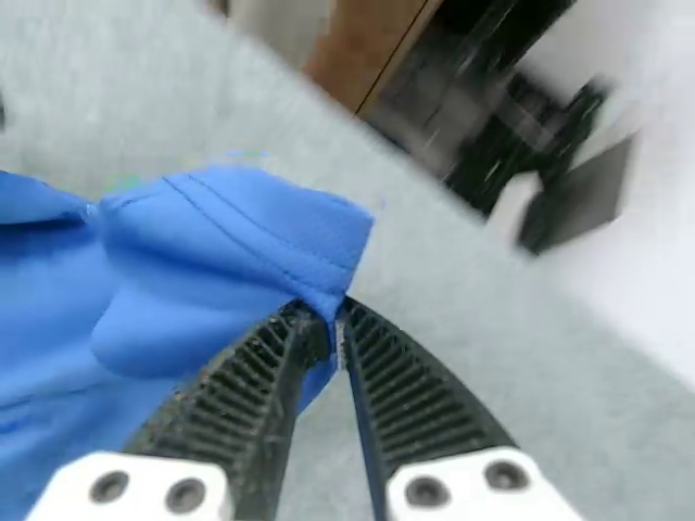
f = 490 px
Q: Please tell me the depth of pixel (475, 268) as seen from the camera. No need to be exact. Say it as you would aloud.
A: forty-six centimetres
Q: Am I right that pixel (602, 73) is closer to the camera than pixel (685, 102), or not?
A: no
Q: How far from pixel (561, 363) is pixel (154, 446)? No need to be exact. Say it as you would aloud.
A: forty-five centimetres
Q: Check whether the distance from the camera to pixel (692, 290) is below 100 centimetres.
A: yes
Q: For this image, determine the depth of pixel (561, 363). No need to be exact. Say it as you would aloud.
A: forty-six centimetres
